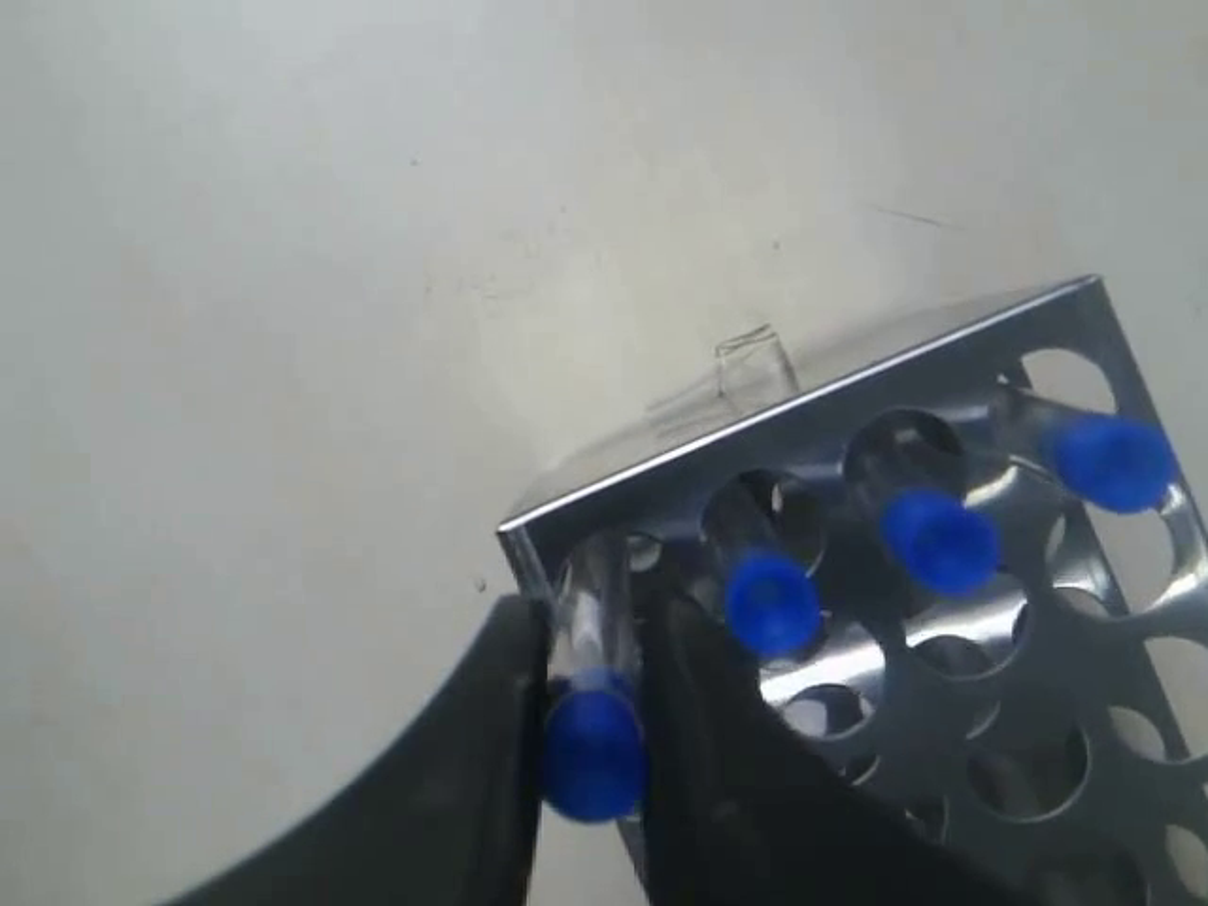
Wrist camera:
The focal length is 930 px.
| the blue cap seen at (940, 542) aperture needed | 0.011 meters |
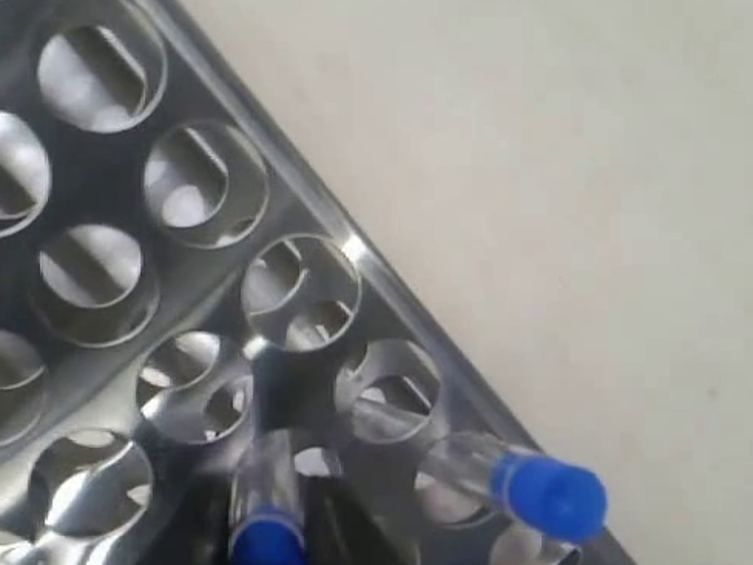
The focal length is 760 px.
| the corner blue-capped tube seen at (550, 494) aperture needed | 0.011 meters |
